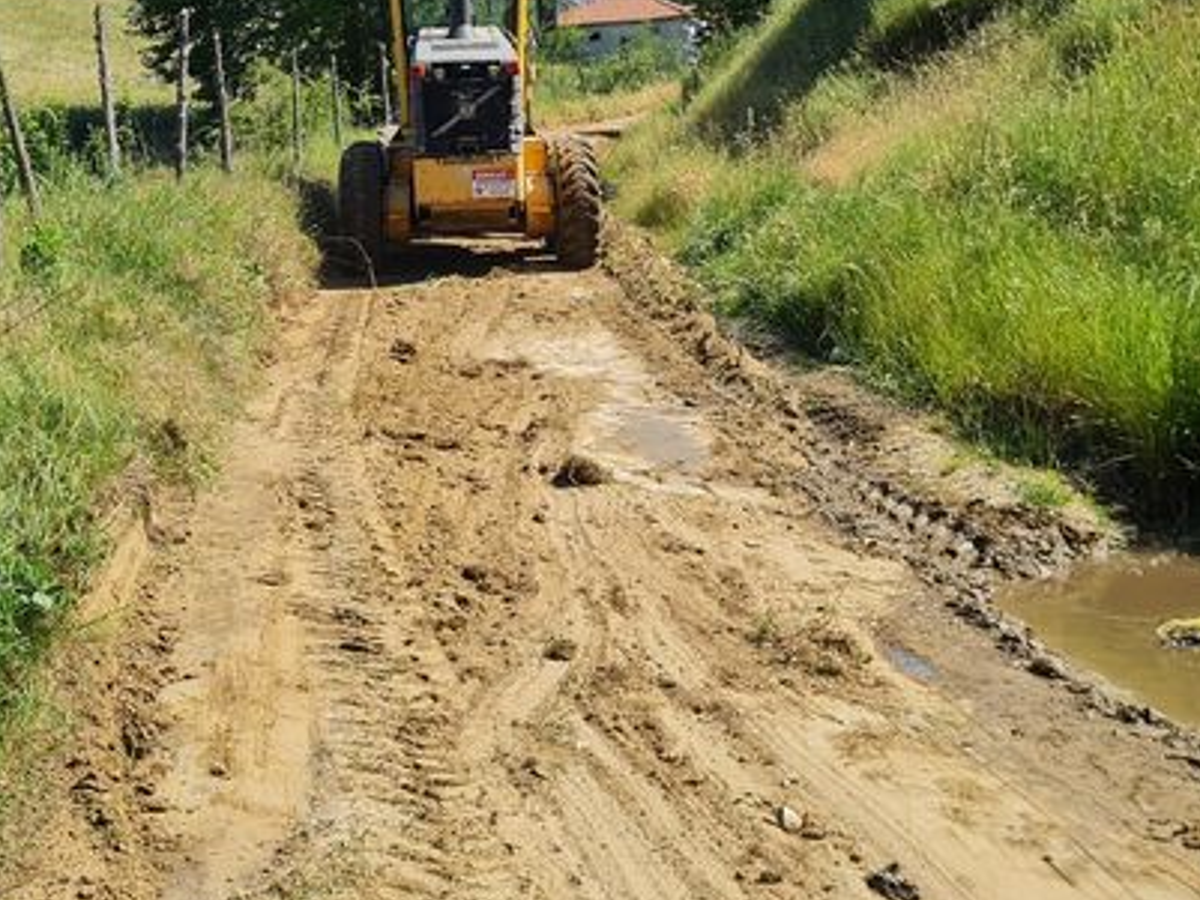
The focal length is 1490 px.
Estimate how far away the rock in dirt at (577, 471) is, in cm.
723.0
